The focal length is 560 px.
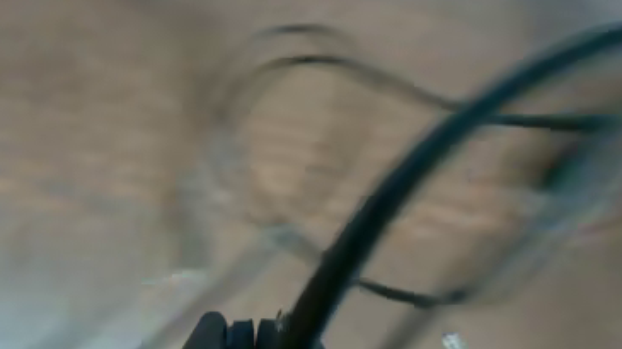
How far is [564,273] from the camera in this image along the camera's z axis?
53.8 centimetres

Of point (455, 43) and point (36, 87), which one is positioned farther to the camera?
point (455, 43)

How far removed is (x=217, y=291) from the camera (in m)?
0.37

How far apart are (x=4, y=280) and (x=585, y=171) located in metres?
0.52

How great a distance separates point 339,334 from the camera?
0.41 meters

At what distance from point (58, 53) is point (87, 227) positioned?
0.11m

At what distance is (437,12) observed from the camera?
1.636 feet

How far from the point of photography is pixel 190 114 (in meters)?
0.37

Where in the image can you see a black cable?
[421, 165]

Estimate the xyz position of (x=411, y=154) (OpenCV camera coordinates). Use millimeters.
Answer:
(80, -17, 461)

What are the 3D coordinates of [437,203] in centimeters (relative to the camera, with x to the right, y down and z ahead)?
(10.2, 2.3, 47.1)

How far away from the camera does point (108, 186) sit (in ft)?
1.11

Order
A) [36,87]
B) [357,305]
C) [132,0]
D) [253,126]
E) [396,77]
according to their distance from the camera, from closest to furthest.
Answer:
[36,87] → [132,0] → [253,126] → [357,305] → [396,77]

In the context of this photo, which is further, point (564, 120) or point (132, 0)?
point (564, 120)

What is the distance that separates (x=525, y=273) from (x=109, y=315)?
35.9 cm

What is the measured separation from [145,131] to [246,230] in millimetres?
96

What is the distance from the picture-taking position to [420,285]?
45.1 cm

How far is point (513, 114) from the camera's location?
1.743ft
